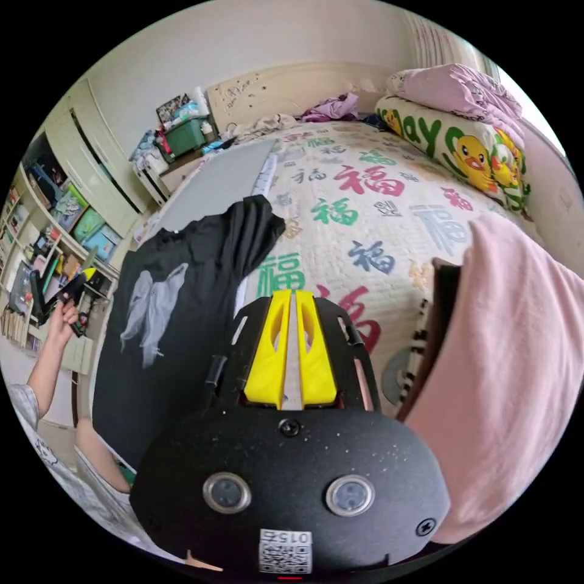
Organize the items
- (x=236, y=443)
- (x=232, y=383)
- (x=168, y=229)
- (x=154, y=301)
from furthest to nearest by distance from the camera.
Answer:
(x=168, y=229) → (x=154, y=301) → (x=232, y=383) → (x=236, y=443)

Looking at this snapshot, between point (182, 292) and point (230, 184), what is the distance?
43.6cm

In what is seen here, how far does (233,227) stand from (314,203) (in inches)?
7.63

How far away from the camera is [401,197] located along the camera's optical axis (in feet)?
1.11

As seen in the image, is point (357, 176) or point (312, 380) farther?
point (357, 176)

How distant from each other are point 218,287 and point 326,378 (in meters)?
0.29

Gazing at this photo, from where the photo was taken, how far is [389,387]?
0.19 meters

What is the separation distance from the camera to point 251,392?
0.198ft

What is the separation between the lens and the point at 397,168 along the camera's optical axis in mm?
407

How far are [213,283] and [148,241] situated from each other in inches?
15.55

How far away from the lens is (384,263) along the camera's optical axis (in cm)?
26.8

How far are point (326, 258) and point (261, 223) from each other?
15.6 centimetres

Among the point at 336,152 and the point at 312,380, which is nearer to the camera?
the point at 312,380

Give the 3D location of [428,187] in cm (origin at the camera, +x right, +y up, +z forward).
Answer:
(39.6, 32.2, 34.8)

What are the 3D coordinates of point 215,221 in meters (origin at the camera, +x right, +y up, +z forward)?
(-0.197, 0.193, 0.387)

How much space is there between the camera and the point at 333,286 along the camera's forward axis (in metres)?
0.27

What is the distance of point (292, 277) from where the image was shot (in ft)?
0.96

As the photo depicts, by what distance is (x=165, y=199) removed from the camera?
127.0cm

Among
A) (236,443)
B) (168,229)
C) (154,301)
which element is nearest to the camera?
(236,443)

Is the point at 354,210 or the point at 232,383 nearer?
the point at 232,383

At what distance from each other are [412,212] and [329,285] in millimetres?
277

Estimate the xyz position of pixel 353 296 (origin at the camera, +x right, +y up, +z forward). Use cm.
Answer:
(9.1, 0.1, 25.4)

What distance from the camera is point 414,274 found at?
248 millimetres
